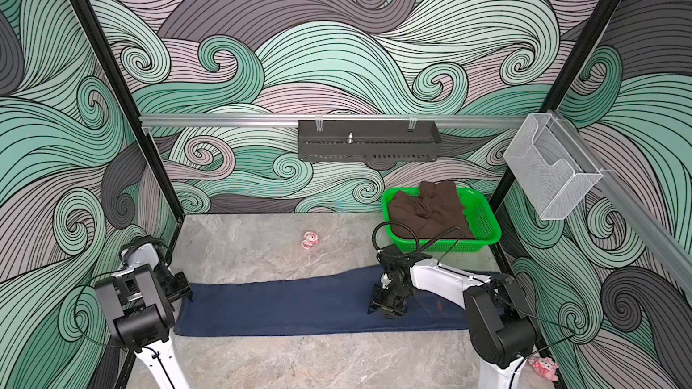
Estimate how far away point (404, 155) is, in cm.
94.4
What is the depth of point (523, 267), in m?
1.09
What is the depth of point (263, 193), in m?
1.25
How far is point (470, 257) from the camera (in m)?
1.13
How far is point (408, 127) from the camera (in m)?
0.98
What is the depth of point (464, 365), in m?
0.88
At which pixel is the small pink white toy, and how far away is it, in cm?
(310, 238), 113.4 cm
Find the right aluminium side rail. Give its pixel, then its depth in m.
(667, 241), 0.622 m
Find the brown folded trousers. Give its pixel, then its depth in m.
(432, 213), 1.157 m
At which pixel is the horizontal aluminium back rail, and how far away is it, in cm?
(345, 121), 94.7 cm
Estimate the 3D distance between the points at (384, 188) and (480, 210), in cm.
35.0
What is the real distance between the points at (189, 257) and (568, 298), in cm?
115.8
